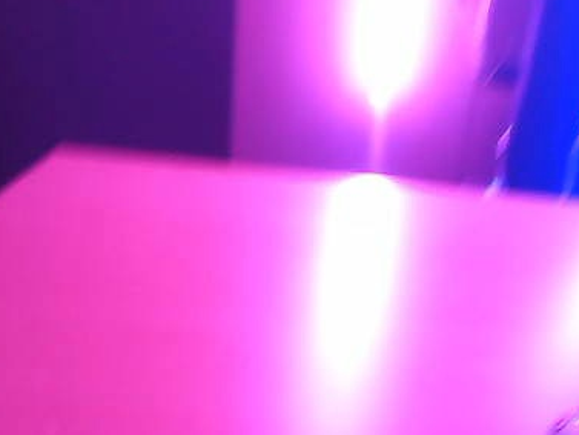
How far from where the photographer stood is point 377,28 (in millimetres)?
1509

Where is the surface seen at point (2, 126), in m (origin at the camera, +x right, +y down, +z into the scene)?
(-0.713, -0.222, 1.828)

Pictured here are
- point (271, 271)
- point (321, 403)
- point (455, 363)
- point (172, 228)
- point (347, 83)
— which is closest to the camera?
point (321, 403)

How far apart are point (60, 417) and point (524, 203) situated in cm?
67.8

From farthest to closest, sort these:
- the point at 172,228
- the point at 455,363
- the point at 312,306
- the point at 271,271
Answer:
the point at 172,228 → the point at 271,271 → the point at 312,306 → the point at 455,363

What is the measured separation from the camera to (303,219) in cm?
81.8

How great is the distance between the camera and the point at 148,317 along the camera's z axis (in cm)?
58.3

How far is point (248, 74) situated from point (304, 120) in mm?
164

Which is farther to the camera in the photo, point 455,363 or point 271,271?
point 271,271

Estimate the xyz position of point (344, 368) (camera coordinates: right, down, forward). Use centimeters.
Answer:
(4.2, 11.6, 52.9)

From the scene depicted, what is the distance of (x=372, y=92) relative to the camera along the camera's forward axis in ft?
5.108

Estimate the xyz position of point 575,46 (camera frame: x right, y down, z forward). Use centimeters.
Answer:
(52.8, -31.4, 128.7)

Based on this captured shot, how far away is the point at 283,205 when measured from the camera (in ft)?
2.814

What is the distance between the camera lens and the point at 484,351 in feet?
1.857

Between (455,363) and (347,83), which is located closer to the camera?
(455,363)

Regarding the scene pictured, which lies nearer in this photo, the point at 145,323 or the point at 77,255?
the point at 145,323

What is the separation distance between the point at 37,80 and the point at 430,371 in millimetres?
1499

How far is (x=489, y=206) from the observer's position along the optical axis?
0.904m

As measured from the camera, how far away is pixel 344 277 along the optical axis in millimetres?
681

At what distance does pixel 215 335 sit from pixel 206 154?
3.869 ft

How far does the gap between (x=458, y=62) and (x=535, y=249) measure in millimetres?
812

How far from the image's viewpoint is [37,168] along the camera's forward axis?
3.013 feet

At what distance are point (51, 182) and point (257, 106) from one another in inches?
31.91
